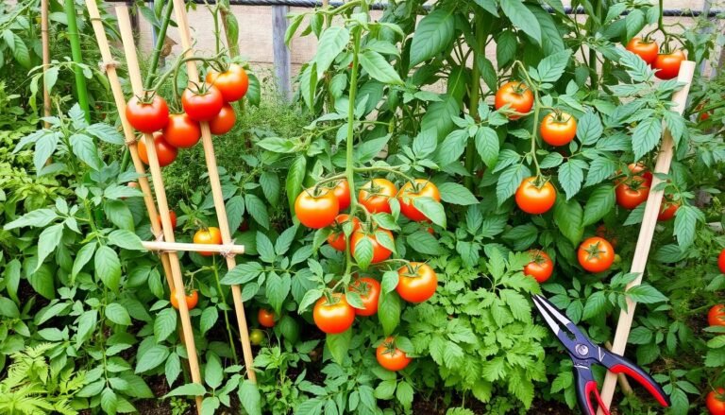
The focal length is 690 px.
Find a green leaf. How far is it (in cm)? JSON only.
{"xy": [431, 35], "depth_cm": 114.5}
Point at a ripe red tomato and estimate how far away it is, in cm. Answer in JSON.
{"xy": [229, 82], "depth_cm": 104.4}
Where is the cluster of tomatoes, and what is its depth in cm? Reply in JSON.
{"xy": [368, 287], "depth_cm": 108.4}
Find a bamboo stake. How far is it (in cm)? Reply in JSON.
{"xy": [193, 247], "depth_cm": 109.9}
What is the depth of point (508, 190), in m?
1.132
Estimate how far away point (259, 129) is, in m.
1.332
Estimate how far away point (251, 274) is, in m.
1.138
